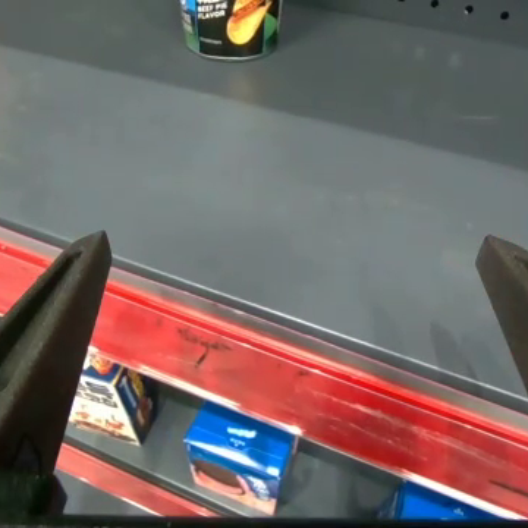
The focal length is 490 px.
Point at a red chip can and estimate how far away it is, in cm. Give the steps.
Position in the image: (231, 27)
Edge pixels: (185, 30), (277, 30)
Span in pixels = 277 - 185 = 92 px
True span ~ 5.9 cm
Depth = focal length * true span / span in pixels = 490 * 5.9 / 92 = 31.4 cm
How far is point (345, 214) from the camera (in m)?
0.221
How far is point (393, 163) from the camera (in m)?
0.246
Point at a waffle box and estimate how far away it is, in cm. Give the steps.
Position in the image: (241, 449)
Edge pixels: (187, 437), (283, 476)
Span in pixels = sqrt((283 - 187)**2 + (476 - 437)**2) = 104 px
True span ~ 9.0 cm
Depth = focal length * true span / span in pixels = 490 * 9.0 / 104 = 42.4 cm
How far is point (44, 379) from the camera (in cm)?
8.6
